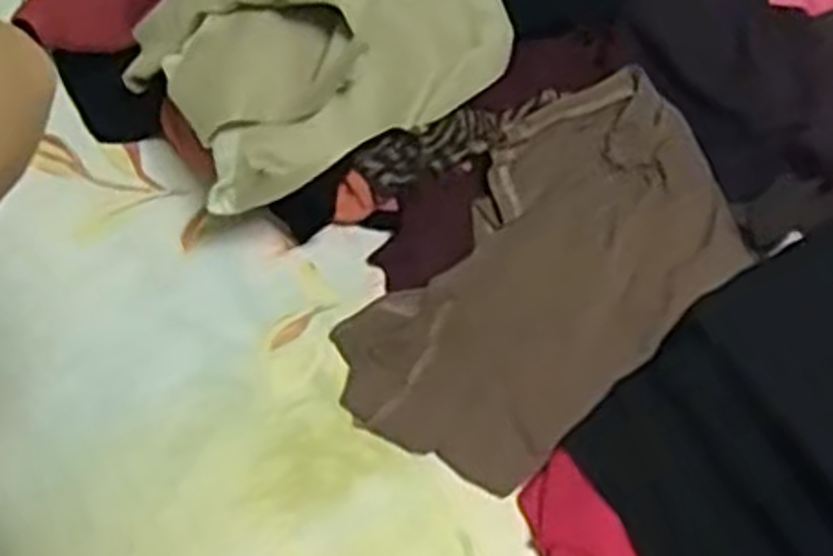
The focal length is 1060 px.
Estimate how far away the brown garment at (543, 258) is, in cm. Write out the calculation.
Opposite edges: (370, 434), (687, 125)
True span ≈ 33.0 cm
Span in the image = sqrt((687 - 370)^2 + (434 - 125)^2) = 443 px
Depth = focal length * true span / span in the image = 1060 * 33.0 / 443 = 79.0 cm
